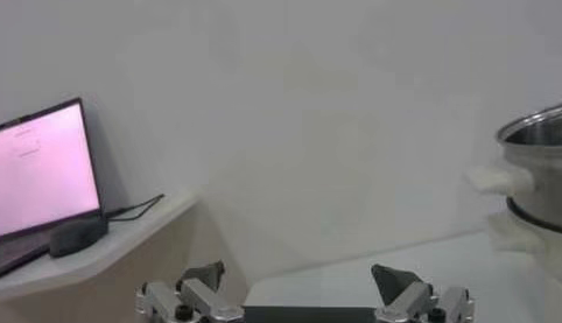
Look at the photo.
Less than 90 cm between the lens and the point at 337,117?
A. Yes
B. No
A.
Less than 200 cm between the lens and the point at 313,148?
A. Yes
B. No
A.
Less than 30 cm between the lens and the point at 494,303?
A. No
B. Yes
A.
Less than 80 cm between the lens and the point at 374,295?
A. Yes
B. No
A.
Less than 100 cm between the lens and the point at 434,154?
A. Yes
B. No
A.
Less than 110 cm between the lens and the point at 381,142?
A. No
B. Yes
B.
